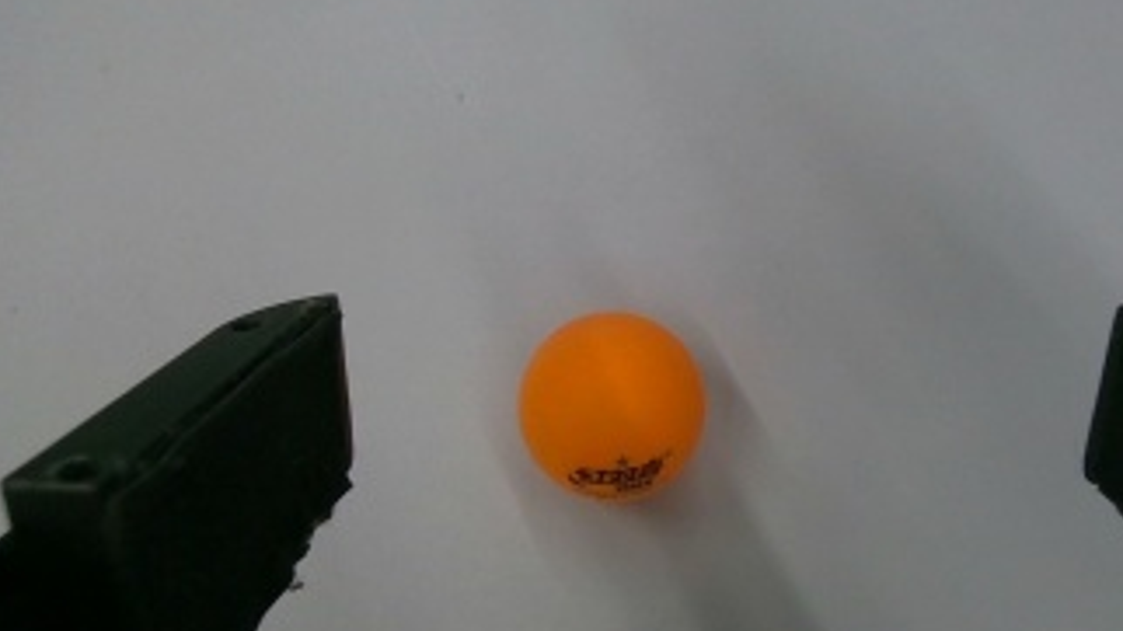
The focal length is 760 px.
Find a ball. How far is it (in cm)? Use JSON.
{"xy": [612, 409], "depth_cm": 14.8}
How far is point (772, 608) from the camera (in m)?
0.17
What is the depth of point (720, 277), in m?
0.20
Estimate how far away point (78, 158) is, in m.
0.21
